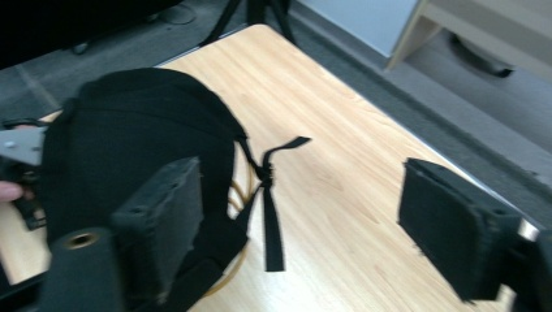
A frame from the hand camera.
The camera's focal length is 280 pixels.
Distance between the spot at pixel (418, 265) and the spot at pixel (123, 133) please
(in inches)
Approximately 15.9 in.
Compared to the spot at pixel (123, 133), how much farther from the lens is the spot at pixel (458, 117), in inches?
Approximately 48.6 in.
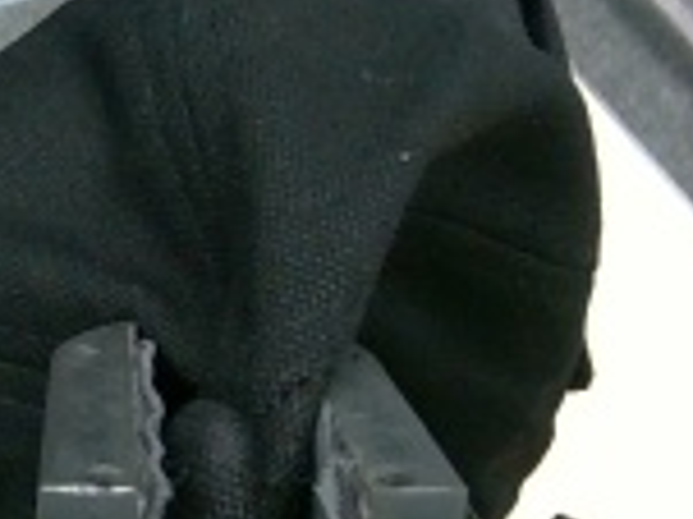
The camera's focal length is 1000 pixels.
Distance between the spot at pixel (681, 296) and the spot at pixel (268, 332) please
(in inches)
Approximately 19.4 in.
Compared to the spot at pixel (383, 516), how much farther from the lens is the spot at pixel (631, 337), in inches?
Approximately 17.9 in.
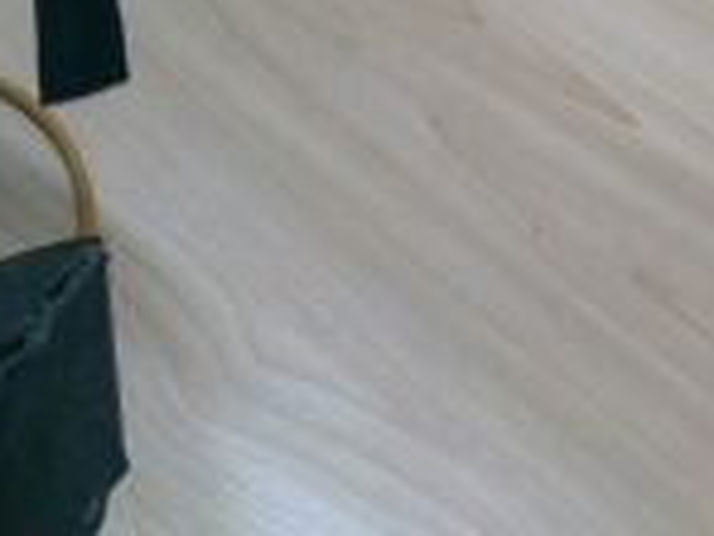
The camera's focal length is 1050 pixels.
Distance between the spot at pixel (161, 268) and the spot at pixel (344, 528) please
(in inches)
Approximately 4.1 in.
